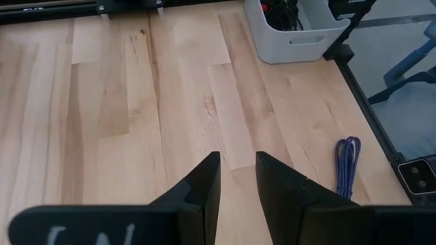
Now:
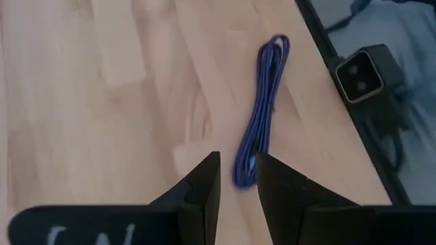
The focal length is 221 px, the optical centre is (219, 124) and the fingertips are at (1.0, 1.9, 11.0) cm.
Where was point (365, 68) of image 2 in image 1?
[427, 172]
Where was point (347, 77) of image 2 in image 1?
[409, 174]
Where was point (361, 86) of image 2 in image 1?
[422, 183]
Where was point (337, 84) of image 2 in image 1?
[399, 176]
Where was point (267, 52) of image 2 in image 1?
[345, 150]
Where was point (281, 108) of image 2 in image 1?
[356, 193]
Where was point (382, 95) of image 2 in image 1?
out of view
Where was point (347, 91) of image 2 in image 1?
[409, 184]
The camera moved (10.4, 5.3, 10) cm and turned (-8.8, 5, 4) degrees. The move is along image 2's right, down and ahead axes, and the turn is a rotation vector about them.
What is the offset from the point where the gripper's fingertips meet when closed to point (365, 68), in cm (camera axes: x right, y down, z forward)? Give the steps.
In image 1: (427, 172)
Lens distortion: small
Corrected for the turn = (427, 172) rotated by (8.8, -5, -4) degrees = (392, 123)
Parallax in y = 123 - 68 = 55 px
Pixels from centre = 123 - 124 = -1 px
Depth = (focal length × move down - pixels from centre × move ahead) / parallax = (221 × 5.3 - (-1) × 10) / 55 = (1171.3 - (-10)) / 55 = 1181.3 / 55 = 21.5 cm
Right of the camera ≈ 14.4 cm
Down from the camera ≈ -5.5 cm
From the fingertips = (right, down, depth) - fingertips = (14.4, -5.5, 21.5) - (1.0, 1.9, 11.0) = (13.4, -7.4, 10.5) cm
Between the fingers? no
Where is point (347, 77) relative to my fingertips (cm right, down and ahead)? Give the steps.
In image 1: (409, 174)
Lens distortion: small
Corrected for the turn = (409, 174) rotated by (8.8, -5, -4) degrees = (376, 126)
Parallax in y = 126 - 77 = 49 px
Pixels from centre = 126 - 124 = 2 px
Depth = (focal length × move down - pixels from centre × move ahead) / parallax = (221 × 5.3 - 2 × 10) / 49 = (1171.3 - 20) / 49 = 1151.3 / 49 = 23.5 cm
Right of the camera = (x - centre x) × depth / focal length = (347 - 219) × 23.5 / 221 = 13.6 cm
Down from the camera = (y - centre y) × depth / focal length = (77 - 124) × 23.5 / 221 = -5.0 cm
From the fingertips = (right, down, depth) - fingertips = (13.6, -5.0, 23.5) - (1.0, 1.9, 11.0) = (12.6, -6.9, 12.5) cm
Between the fingers? no
